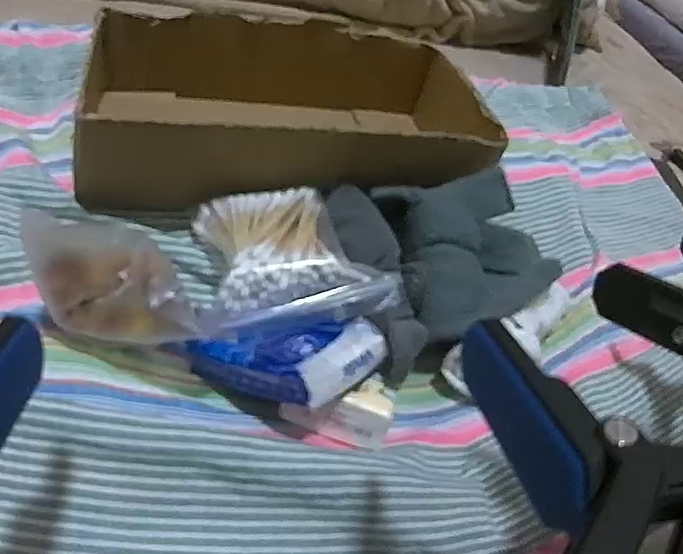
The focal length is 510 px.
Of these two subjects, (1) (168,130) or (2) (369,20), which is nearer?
(1) (168,130)

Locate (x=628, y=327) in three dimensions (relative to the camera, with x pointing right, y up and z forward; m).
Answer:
(0.095, -0.020, 0.147)

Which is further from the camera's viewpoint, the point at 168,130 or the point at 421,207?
the point at 421,207

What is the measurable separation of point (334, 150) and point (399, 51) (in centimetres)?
15.0

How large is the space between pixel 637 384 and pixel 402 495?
0.16 metres

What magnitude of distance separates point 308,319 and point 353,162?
0.314ft

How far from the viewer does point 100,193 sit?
24.3cm

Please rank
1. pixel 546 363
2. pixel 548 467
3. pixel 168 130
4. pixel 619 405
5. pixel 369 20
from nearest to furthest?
1. pixel 548 467
2. pixel 168 130
3. pixel 619 405
4. pixel 546 363
5. pixel 369 20

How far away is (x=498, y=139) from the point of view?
30.7cm

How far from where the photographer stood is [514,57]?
2.245 ft

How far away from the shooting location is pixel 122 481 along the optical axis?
0.15m

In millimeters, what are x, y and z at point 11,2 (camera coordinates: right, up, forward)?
(-353, 291, 402)

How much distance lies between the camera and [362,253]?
261 millimetres

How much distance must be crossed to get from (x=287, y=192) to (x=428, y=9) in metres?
0.45

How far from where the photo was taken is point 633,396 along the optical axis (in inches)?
9.70

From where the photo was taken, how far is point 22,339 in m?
0.10

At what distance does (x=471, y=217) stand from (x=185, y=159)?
161 mm

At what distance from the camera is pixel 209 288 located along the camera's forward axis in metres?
0.25

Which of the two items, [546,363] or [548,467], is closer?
[548,467]

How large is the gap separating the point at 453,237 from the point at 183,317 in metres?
0.15

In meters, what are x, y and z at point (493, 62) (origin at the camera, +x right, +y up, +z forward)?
(0.225, 0.289, 0.645)

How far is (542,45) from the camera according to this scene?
29.85 inches

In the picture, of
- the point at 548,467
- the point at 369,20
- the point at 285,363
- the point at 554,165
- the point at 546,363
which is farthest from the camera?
the point at 369,20
